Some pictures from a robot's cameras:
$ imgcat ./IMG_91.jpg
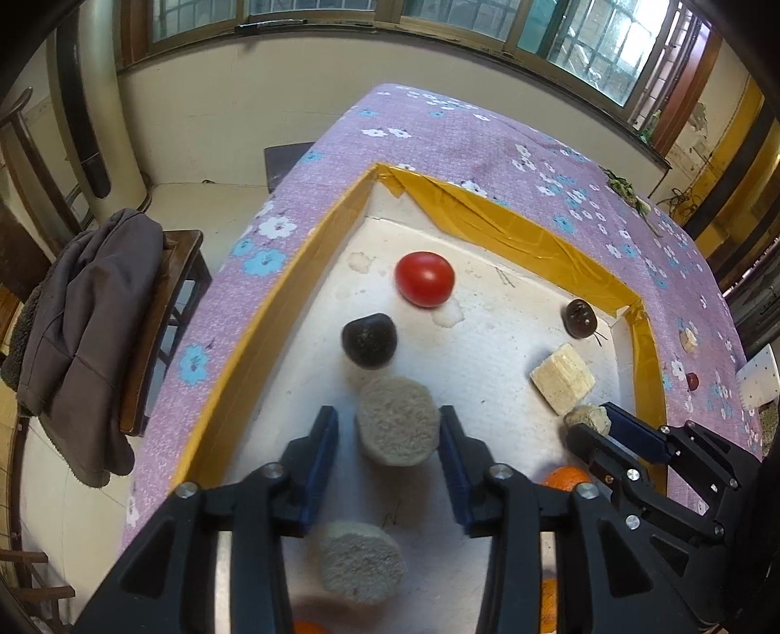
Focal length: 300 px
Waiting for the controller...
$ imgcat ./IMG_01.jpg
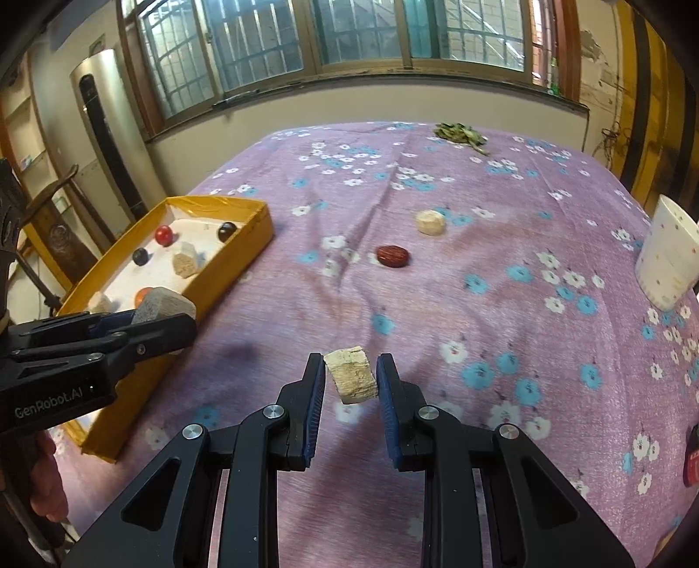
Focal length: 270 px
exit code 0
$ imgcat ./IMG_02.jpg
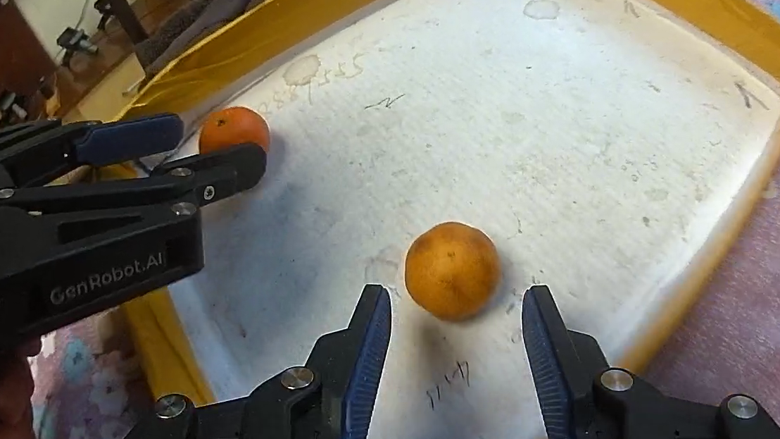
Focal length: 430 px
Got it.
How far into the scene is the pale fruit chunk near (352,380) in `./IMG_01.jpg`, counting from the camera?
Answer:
0.11 m
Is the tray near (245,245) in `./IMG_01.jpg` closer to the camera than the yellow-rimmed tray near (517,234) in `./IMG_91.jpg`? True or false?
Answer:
false
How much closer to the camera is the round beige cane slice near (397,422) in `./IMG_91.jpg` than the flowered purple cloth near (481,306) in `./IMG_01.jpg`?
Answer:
0.09 m
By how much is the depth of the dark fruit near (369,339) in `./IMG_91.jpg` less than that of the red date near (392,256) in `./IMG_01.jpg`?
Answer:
0.10 m
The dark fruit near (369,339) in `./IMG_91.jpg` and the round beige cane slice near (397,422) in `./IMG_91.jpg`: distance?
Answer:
0.04 m
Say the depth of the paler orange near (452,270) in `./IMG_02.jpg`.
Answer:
0.13 m
